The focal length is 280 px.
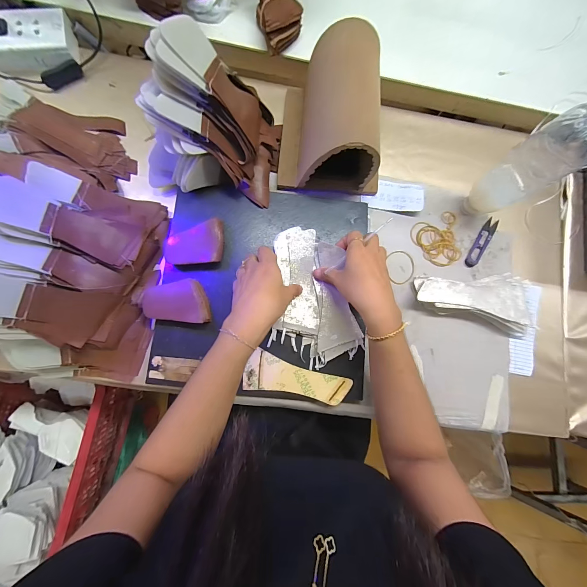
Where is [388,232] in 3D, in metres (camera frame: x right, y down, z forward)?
(0.159, -0.101, 0.467)

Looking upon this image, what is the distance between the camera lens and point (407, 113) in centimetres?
52.0

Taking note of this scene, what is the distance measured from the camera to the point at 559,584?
3.516ft

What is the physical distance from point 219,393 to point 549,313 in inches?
21.50

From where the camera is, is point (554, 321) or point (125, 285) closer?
point (125, 285)

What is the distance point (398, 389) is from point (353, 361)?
88 millimetres

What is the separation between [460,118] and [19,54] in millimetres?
728

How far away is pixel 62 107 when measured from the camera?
43.8 cm

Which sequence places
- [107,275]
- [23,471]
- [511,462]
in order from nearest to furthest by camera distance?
[107,275] → [23,471] → [511,462]

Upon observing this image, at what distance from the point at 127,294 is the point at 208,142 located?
0.236 m

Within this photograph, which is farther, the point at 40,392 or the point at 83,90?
the point at 40,392

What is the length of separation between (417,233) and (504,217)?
16.0 cm

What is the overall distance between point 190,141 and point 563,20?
0.722 meters

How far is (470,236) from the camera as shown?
0.477m

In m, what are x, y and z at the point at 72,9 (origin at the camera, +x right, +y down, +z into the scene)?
(-0.346, -0.446, 0.440)

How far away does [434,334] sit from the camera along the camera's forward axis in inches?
17.89

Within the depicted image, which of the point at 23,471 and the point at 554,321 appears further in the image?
the point at 23,471

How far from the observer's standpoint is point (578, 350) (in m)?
0.474

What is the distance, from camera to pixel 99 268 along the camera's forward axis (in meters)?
0.368

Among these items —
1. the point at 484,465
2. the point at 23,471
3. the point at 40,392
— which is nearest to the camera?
the point at 484,465

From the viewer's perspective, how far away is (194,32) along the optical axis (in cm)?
31.3

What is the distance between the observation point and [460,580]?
175 mm

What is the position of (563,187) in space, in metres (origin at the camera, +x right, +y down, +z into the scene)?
(0.490, -0.192, 0.509)
